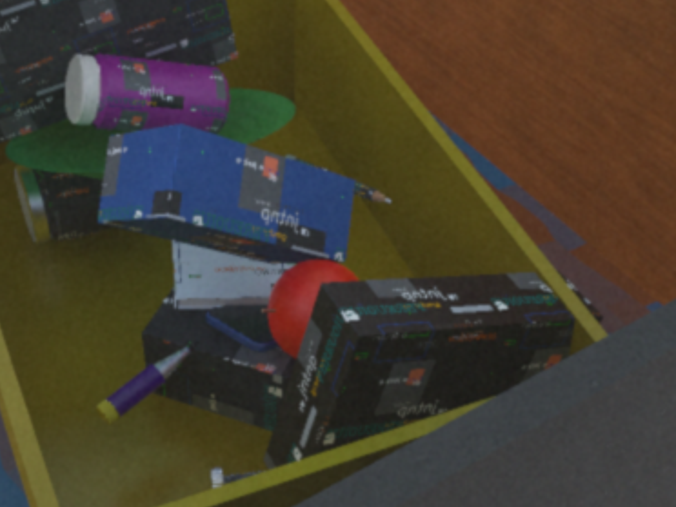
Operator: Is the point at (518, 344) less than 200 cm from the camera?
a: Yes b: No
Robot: a
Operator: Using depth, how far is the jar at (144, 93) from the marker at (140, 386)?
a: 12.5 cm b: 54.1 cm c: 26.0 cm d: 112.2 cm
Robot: c
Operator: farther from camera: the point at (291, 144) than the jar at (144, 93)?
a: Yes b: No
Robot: a
